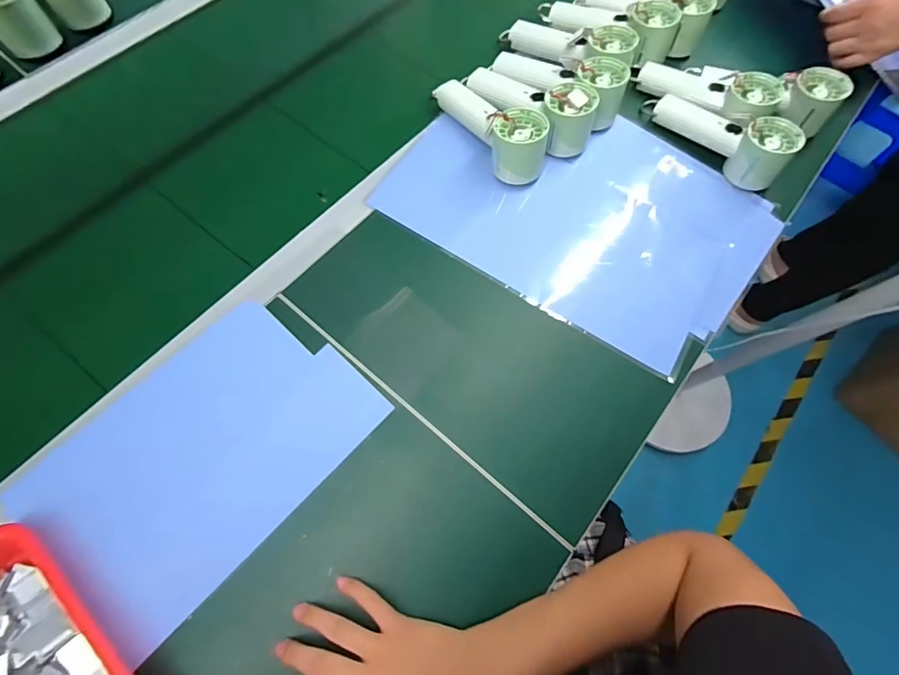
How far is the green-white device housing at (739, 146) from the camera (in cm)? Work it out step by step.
Endpoints: (664, 95), (772, 181)
Real span: about 18.1 cm
Span in pixels = sqrt((772 - 664)^2 + (181 - 95)^2) = 138 px
Focal length: about 430 px
Depth = focal length * real span / span in pixels = 430 * 18.1 / 138 = 56.4 cm
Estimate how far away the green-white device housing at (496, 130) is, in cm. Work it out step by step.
Endpoints: (451, 79), (534, 182)
Real span: about 16.5 cm
Span in pixels = sqrt((534 - 451)^2 + (182 - 79)^2) = 132 px
Depth = focal length * real span / span in pixels = 430 * 16.5 / 132 = 53.8 cm
